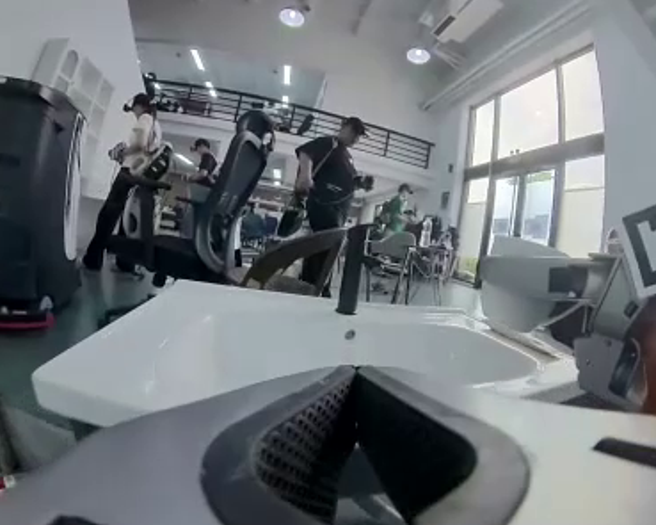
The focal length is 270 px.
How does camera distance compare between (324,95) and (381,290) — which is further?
(324,95)

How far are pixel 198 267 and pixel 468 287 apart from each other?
5112 mm

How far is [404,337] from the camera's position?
1.650 ft

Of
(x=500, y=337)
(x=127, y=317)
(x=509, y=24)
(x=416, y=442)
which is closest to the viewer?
(x=416, y=442)

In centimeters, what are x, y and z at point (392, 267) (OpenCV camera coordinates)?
(53.4, 4.9, 221.0)

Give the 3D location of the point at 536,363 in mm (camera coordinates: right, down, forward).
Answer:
(334, 174, 357)

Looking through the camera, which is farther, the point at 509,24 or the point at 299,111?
the point at 299,111

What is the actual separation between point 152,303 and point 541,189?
17.235 ft

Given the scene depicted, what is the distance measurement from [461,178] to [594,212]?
311.7 centimetres

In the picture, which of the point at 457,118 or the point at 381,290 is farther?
the point at 457,118

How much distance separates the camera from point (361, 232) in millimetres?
529

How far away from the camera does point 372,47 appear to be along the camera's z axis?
5.220 m

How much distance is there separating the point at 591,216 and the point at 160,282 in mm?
4799

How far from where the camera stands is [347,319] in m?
0.525

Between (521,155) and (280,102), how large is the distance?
530.2 cm

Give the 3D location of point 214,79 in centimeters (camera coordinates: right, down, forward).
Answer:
(-283.9, -434.7, 544.0)

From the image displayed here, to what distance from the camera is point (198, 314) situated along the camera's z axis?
403mm

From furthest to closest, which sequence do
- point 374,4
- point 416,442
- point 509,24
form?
point 374,4 > point 509,24 > point 416,442

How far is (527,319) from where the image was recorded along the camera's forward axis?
194 millimetres

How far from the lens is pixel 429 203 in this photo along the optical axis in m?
6.212

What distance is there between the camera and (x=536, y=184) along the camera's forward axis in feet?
12.450

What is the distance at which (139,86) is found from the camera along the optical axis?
9.632ft

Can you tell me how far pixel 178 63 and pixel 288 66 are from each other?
9.088 feet
